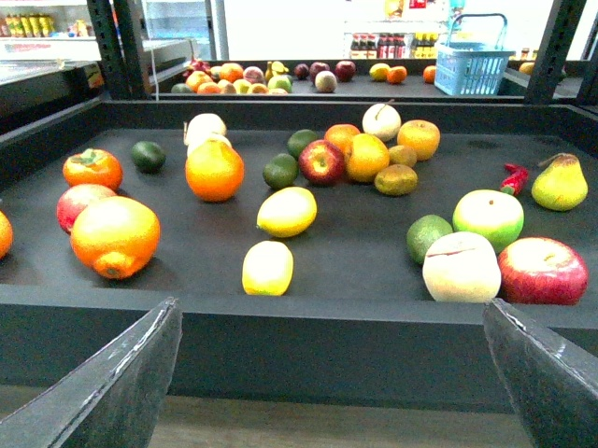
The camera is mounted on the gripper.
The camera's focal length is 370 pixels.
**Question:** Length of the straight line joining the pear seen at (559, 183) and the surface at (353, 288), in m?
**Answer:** approx. 0.391 m

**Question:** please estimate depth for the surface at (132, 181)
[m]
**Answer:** approx. 0.701 m

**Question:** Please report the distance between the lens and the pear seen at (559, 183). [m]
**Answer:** approx. 0.570 m

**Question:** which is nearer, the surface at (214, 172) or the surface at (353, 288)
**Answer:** the surface at (353, 288)

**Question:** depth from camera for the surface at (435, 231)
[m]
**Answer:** approx. 0.453 m

